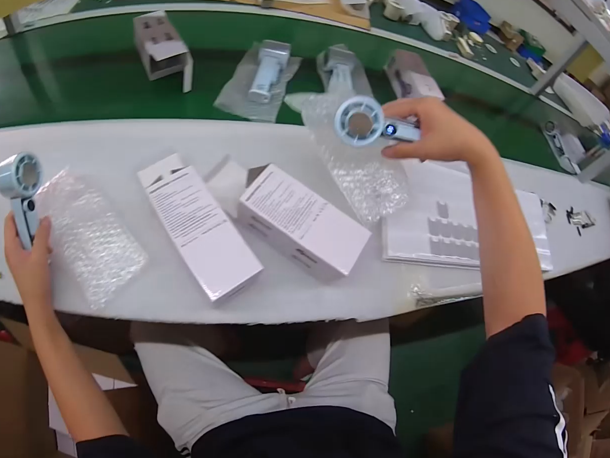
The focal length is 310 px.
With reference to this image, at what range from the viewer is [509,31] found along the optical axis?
134.88 inches

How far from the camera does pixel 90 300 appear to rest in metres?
0.317

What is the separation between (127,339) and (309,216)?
0.552 meters

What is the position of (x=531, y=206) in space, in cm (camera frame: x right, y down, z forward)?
(58.0, -4.8, 62.6)

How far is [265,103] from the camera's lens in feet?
1.724

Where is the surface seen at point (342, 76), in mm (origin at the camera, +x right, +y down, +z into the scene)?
(76, -312, 572)

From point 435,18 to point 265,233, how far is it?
3.355 feet

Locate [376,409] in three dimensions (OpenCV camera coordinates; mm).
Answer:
(139, 356, 516)

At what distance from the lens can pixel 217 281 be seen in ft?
1.041

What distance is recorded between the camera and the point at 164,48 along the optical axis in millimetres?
451

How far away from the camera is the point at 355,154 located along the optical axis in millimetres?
397

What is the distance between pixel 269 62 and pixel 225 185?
287mm

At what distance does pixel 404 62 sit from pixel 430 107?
0.403 meters

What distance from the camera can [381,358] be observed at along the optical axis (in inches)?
26.20

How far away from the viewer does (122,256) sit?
0.350m

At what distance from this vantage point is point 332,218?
385 mm

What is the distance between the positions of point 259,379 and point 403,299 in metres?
0.683

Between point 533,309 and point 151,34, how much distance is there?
76.9cm
